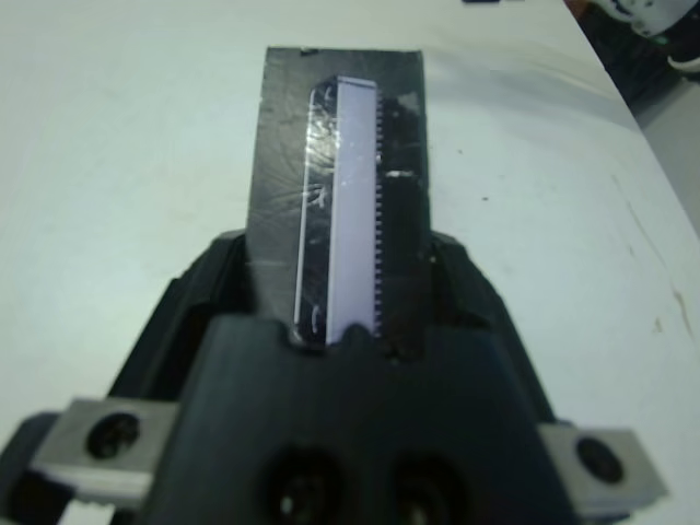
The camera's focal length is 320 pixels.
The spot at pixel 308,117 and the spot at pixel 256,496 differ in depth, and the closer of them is the spot at pixel 256,496.
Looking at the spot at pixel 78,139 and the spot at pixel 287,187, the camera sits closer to the spot at pixel 287,187.
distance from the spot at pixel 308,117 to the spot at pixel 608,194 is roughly 8.1 inches
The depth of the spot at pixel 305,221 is 4.0 inches.
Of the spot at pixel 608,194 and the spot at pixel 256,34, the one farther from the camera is the spot at pixel 256,34.
